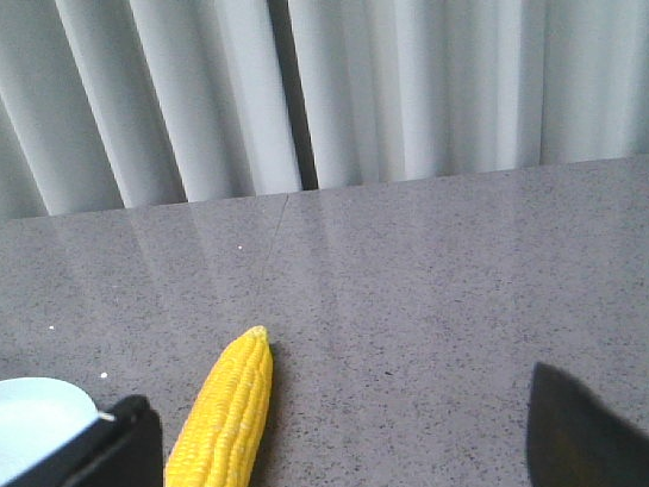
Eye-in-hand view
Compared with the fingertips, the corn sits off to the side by 7.4 cm to the left.
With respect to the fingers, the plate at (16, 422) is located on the left.
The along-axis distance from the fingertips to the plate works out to 27.4 cm.
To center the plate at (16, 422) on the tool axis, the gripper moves 24.4 cm to the left and 18.8 cm down.
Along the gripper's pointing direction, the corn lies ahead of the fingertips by 16.7 cm.
